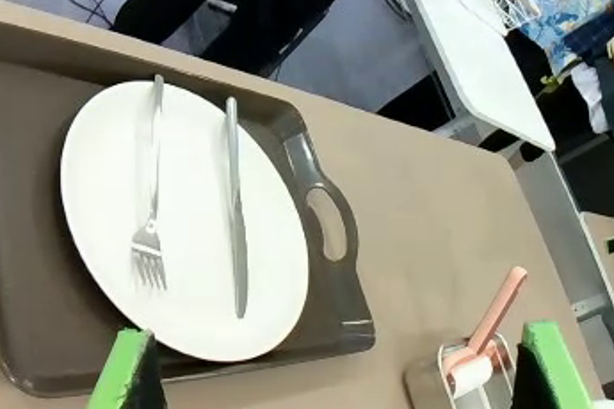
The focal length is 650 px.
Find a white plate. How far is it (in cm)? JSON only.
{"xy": [191, 315], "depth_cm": 48.5}
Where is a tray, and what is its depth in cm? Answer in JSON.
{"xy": [32, 79], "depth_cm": 48.4}
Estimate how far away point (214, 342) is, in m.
0.481
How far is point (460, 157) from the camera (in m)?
1.106
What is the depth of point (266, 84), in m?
0.747
